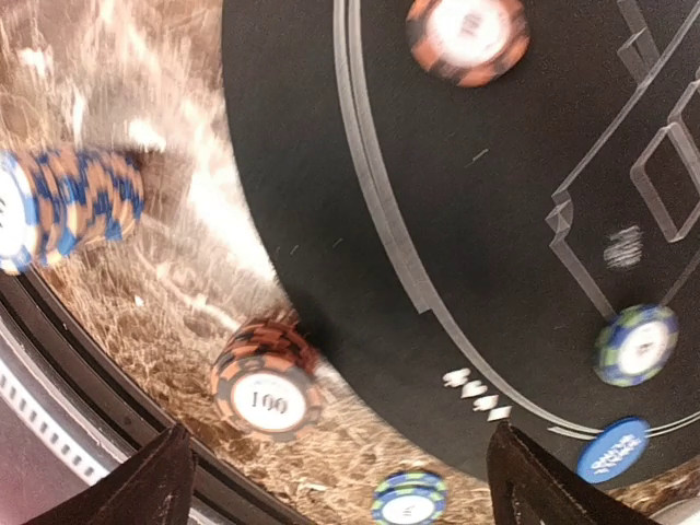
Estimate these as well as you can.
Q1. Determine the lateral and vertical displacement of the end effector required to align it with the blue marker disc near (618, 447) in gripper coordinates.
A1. 0.158 metres to the right, 0.074 metres down

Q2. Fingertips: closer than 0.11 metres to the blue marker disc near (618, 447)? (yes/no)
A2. no

